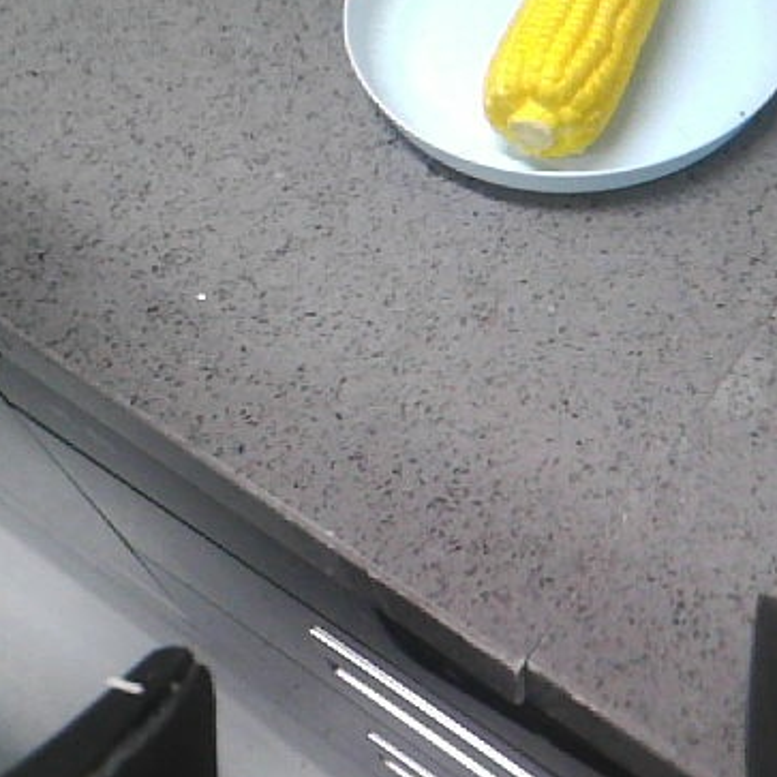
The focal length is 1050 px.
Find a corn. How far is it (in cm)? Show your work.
Pixel: (561, 69)
Endpoints: (519, 10), (634, 61)
Span in the image = √((634 − 519)² + (61 − 10)²) = 126 px
True span ≈ 4.7 cm
Depth = focal length × true span / span in the image = 1050 × 4.7 / 126 = 39.2 cm
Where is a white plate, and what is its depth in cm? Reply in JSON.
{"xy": [433, 5], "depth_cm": 45.6}
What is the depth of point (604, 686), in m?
0.311
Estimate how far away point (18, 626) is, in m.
1.250
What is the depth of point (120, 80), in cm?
44.9
